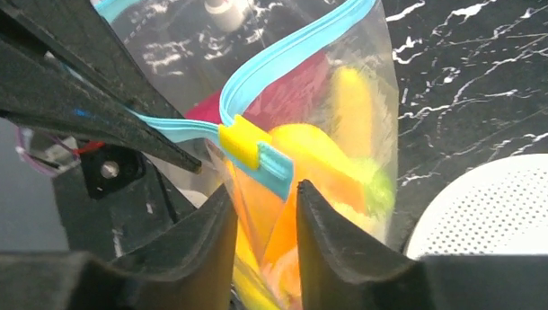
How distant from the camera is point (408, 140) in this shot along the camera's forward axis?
1.222ft

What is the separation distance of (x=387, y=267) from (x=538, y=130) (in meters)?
0.353

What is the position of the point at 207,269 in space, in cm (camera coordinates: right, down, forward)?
(-1.3, 2.3, 7.9)

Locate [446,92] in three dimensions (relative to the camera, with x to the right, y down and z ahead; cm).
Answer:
(16.8, -6.2, 37.8)

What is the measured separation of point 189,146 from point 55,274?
0.360 ft

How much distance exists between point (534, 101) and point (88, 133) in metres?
0.382

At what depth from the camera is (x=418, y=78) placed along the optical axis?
38.9 cm

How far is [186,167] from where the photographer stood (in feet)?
0.457

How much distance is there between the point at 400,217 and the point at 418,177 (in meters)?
0.041

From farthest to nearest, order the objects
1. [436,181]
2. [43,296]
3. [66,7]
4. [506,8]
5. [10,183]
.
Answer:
1. [10,183]
2. [506,8]
3. [436,181]
4. [66,7]
5. [43,296]

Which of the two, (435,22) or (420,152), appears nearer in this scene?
(420,152)

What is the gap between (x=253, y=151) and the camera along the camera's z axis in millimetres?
128

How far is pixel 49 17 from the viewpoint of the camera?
0.326ft

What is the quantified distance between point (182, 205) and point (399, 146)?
228 millimetres

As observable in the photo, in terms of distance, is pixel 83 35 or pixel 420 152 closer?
pixel 83 35

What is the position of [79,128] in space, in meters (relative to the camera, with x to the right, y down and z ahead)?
(-0.063, -0.008, 0.124)

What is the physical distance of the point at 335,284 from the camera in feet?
0.189

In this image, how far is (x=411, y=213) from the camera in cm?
35.1

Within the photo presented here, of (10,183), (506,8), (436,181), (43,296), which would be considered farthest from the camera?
(10,183)

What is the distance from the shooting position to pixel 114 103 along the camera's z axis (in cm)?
11.8

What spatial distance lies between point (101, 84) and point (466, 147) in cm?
33.3

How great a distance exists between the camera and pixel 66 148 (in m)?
0.463

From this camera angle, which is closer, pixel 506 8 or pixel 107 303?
pixel 107 303
